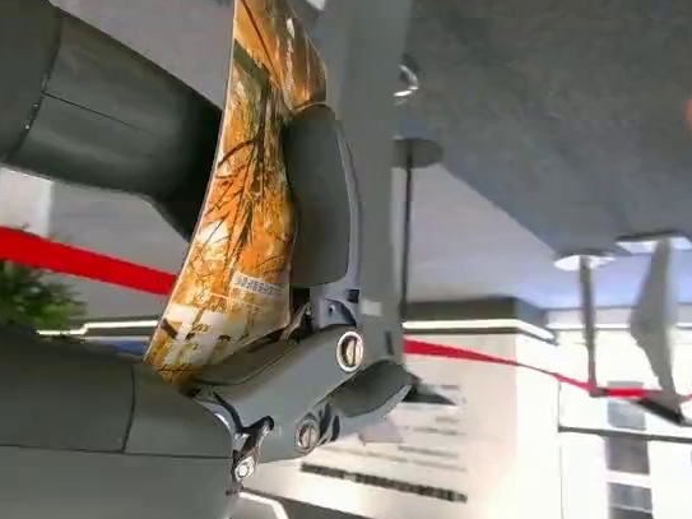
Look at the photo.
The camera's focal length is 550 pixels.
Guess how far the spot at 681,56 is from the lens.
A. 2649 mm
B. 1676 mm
B. 1676 mm
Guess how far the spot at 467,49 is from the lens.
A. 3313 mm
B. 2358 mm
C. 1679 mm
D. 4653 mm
C. 1679 mm
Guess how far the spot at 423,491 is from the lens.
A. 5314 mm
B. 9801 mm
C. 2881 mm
A. 5314 mm
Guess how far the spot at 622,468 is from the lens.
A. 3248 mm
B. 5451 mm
B. 5451 mm
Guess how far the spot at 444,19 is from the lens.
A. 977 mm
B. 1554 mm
B. 1554 mm
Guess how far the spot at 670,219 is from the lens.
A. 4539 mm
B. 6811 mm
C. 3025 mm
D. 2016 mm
C. 3025 mm
